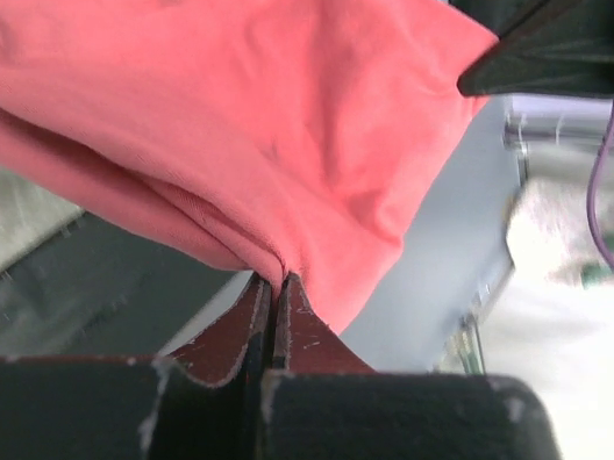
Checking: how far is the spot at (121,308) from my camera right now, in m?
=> Roughly 0.311 meters.
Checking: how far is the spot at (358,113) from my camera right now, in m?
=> Roughly 0.242 meters.
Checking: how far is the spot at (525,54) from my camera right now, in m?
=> Roughly 0.228 meters.
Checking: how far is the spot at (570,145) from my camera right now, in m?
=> Roughly 0.702 meters.
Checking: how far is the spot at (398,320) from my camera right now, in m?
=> Roughly 0.596 meters.
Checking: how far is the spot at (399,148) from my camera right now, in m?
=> Roughly 0.240 meters.
